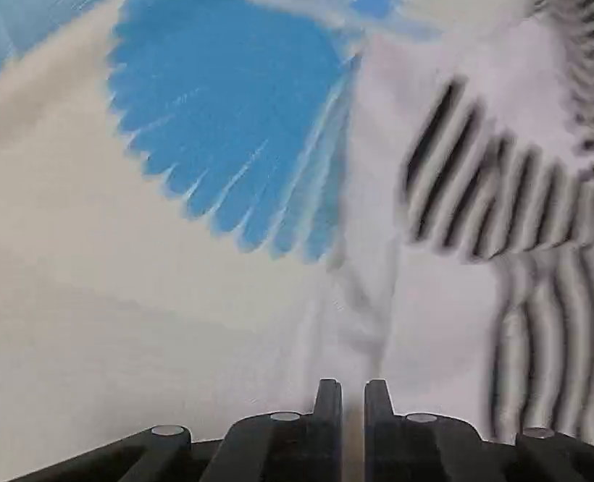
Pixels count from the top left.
depth separation the surface at (29, 440) to the surface at (177, 113):
7.2cm.
distance camera to the surface at (132, 362):
22.2cm.
the surface at (479, 75) / the surface at (132, 362) distance:
23.3cm.
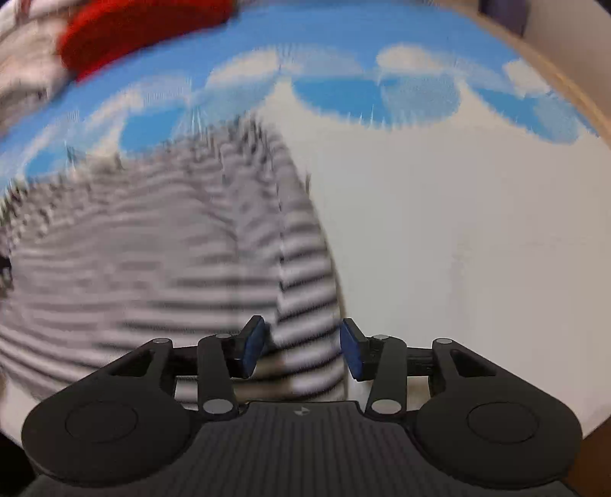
distance camera to the surface at (266, 193):
20.2cm.
the surface at (450, 135) / the surface at (266, 193) distance:
23.7cm.
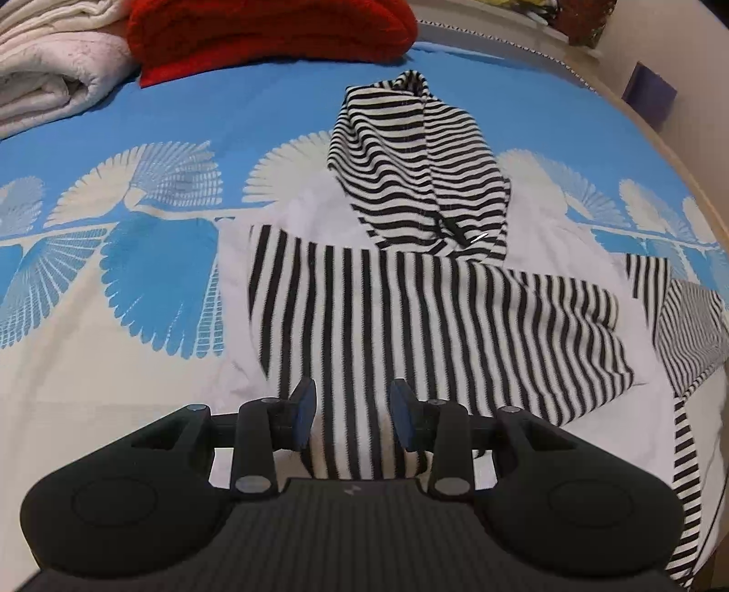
distance camera to the surface at (432, 268):
28.5cm.
the surface at (130, 380) / the surface at (596, 67) distance:
169.9cm.
